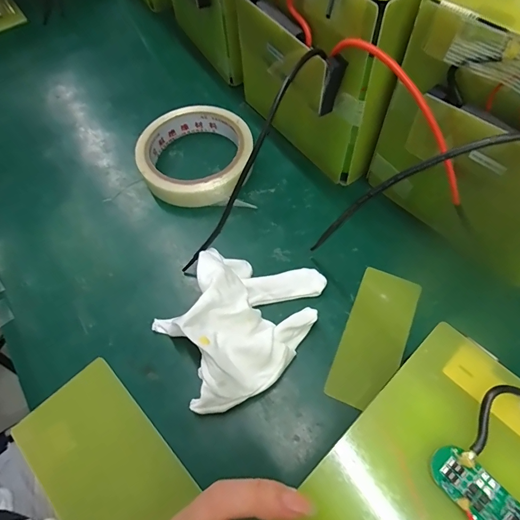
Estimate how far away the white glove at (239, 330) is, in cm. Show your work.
Edges: (303, 268), (200, 414)
Real size: about 11.5 cm
Size in pixels = sqrt((303 - 200)^2 + (414 - 268)^2) = 179 px
Focal length: about 370 px
Depth = focal length * real size / size in pixels = 370 * 11.5 / 179 = 23.8 cm
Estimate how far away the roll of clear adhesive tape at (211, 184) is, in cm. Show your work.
Edges: (134, 148), (252, 148)
Real size: about 10.4 cm
Size in pixels = 252 - 134 = 118 px
Depth = focal length * real size / size in pixels = 370 * 10.4 / 118 = 32.6 cm
